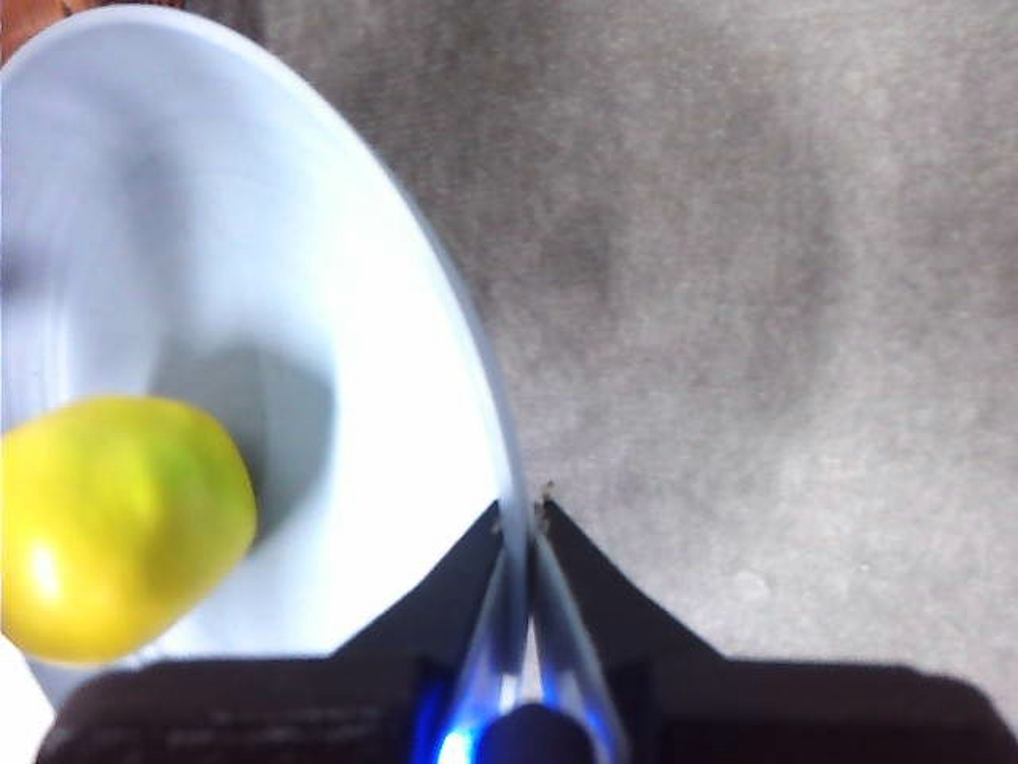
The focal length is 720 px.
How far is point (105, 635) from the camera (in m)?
0.155
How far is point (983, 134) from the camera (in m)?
0.164
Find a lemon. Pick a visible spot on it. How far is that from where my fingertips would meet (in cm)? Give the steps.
Where the fingertips would meet: pixel (527, 552), depth ≈ 12.3 cm
Lemon: pixel (116, 527), depth ≈ 15.4 cm
Ahead = object depth - fingertip depth = 15.4 - 12.3 = 3.1 cm
Right of the fingertips ≈ -8.8 cm
Down from the fingertips ≈ 0.2 cm
Distance = sqrt(ahead^2 + right^2 + down^2) = sqrt(3.1^2 + (-8.8)^2 + 0.2^2) = 9.3 cm
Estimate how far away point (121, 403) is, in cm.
17.3
